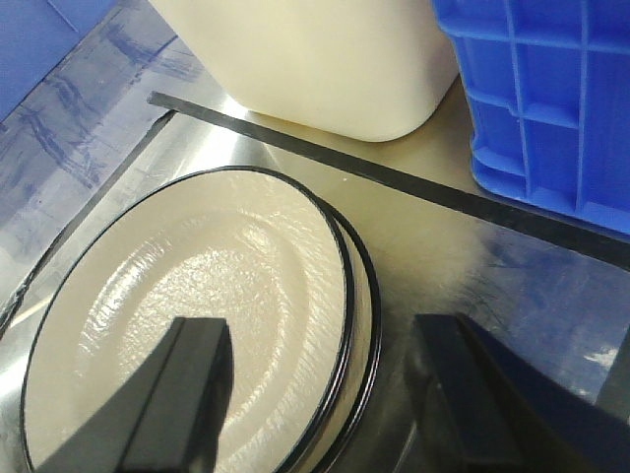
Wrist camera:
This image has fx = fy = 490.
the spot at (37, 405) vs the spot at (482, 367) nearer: the spot at (482, 367)
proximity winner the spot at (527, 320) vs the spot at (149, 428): the spot at (149, 428)
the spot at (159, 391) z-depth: 84 mm
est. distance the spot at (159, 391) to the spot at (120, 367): 255 mm
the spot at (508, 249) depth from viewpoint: 297 mm
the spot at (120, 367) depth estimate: 311 mm
